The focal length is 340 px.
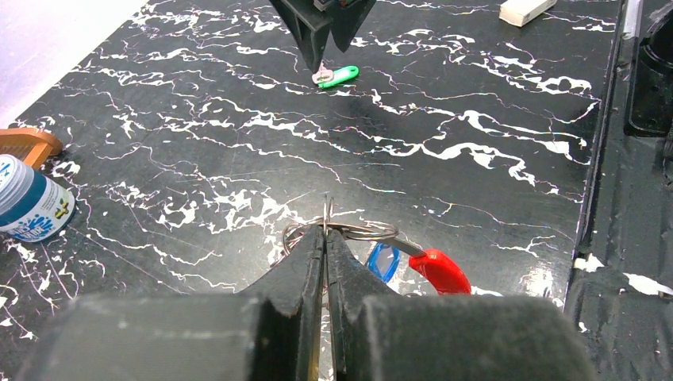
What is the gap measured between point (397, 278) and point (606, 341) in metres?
0.135

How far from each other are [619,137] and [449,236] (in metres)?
0.171

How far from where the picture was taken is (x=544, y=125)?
0.999 feet

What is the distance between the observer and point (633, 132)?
0.930ft

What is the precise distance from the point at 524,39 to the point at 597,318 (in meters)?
0.290

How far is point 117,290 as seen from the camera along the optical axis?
30.4 centimetres

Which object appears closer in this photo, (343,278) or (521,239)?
(343,278)

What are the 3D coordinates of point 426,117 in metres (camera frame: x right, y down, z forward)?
(0.095, -0.075, 0.337)

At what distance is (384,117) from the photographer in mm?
348

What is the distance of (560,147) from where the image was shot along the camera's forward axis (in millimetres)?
289

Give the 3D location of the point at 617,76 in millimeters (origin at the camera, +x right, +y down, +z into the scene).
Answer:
(268, -110, 317)

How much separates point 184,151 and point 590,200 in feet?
1.271

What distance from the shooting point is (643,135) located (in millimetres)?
281

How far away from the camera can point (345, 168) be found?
324mm

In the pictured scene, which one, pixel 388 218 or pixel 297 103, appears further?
pixel 297 103

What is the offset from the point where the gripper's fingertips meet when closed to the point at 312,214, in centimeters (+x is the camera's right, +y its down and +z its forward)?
(-1.4, 0.1, 15.6)

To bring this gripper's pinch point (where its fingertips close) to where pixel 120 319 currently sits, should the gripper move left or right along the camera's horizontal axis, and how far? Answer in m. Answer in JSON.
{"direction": "left", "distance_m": 0.017}

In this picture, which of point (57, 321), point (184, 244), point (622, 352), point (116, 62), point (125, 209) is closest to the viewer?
point (57, 321)

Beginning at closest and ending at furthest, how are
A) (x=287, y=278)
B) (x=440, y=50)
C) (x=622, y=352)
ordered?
1. (x=287, y=278)
2. (x=622, y=352)
3. (x=440, y=50)

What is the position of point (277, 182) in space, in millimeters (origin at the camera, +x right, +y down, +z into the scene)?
(-51, -11, 333)

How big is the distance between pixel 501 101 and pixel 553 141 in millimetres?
62

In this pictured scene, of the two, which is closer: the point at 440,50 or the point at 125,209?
the point at 125,209

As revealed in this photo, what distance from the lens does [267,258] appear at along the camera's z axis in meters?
0.291

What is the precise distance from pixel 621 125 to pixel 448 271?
25.6cm

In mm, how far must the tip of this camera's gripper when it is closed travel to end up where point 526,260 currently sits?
177

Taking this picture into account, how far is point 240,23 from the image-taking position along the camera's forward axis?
0.505 meters

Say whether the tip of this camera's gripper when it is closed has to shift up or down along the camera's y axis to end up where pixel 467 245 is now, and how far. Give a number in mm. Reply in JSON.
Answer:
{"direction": "down", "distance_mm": 22}
